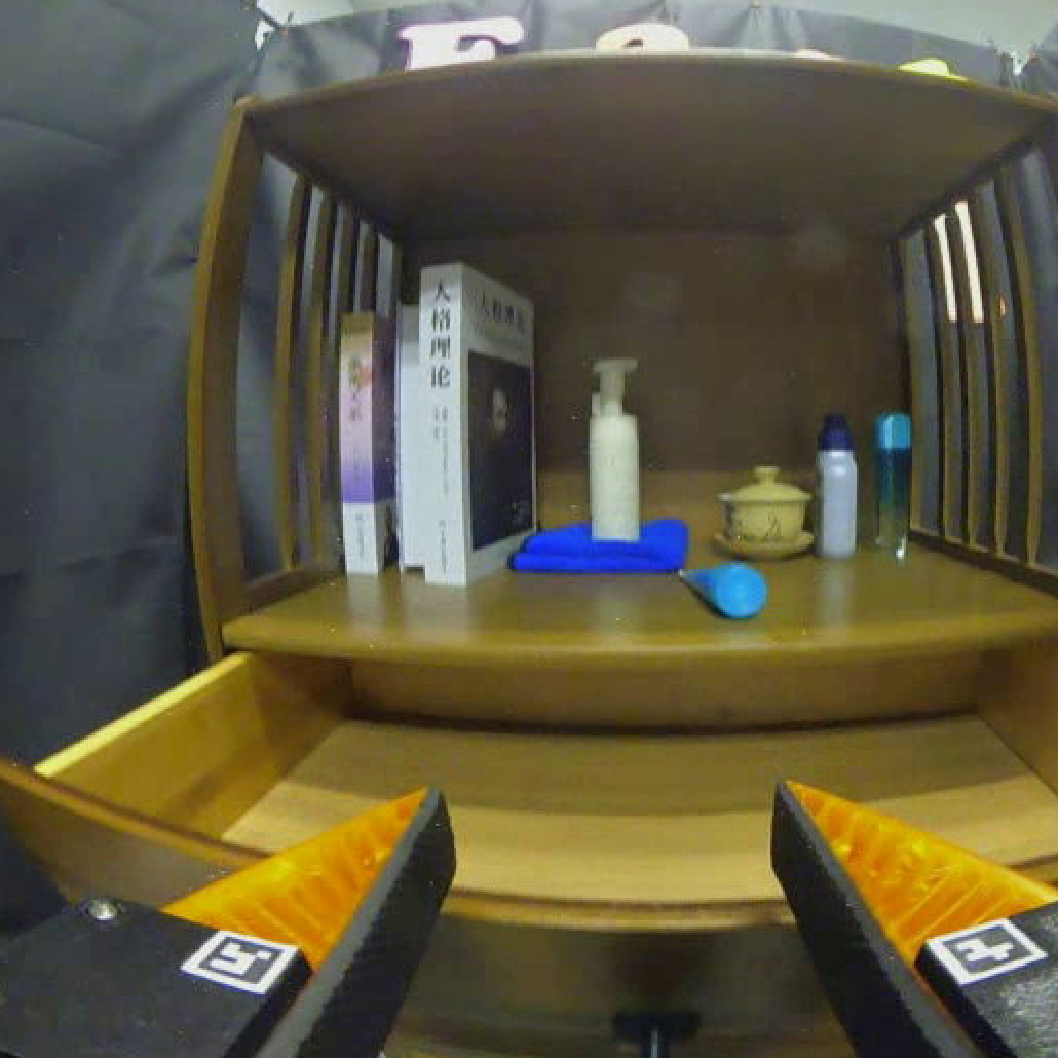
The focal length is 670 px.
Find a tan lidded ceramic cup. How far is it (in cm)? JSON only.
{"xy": [765, 512], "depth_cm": 54.1}
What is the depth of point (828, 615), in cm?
37.7
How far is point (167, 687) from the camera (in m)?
0.865
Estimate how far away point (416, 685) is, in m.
0.451
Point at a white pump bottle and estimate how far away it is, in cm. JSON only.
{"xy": [615, 457], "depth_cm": 57.0}
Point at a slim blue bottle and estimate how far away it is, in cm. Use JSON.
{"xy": [892, 481], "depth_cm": 56.7}
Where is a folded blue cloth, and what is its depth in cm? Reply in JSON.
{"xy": [605, 549], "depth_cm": 53.4}
